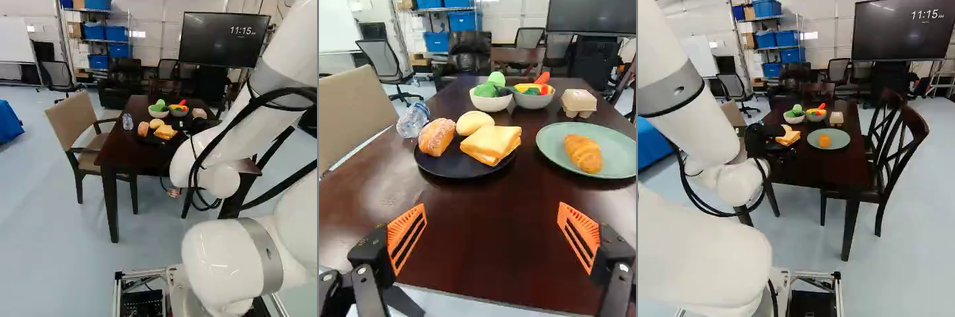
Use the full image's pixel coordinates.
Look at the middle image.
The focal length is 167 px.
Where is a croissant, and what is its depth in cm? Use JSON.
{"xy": [583, 153], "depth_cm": 36.2}
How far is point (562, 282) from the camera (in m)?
0.20
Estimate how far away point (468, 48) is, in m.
2.56
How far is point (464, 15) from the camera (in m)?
2.59
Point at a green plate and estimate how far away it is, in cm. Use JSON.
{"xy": [552, 144], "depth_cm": 43.7}
